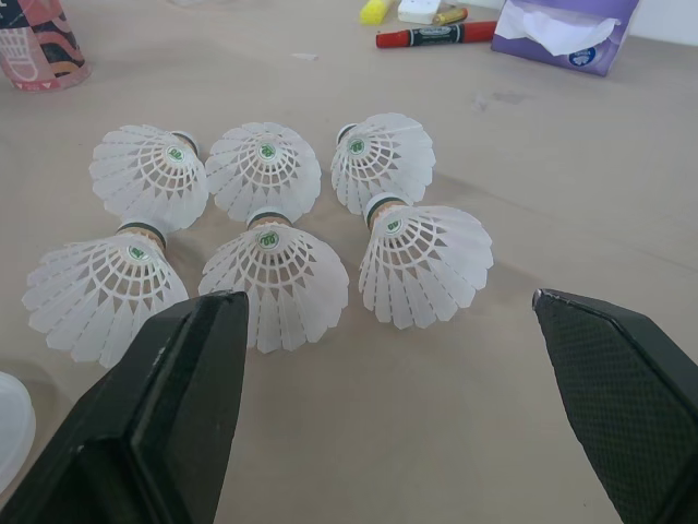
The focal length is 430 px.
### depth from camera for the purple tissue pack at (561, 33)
38 centimetres

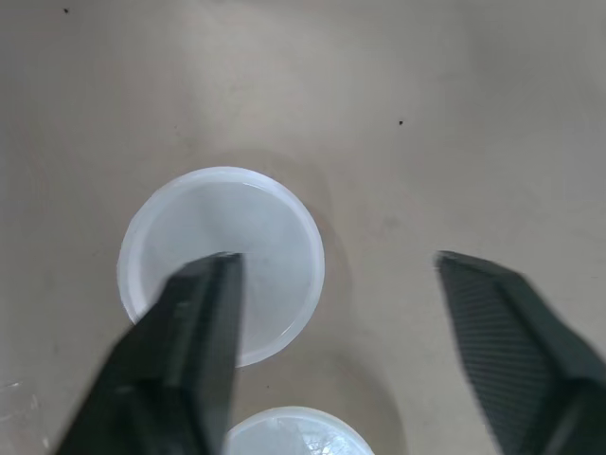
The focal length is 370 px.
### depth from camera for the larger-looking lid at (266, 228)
12 centimetres

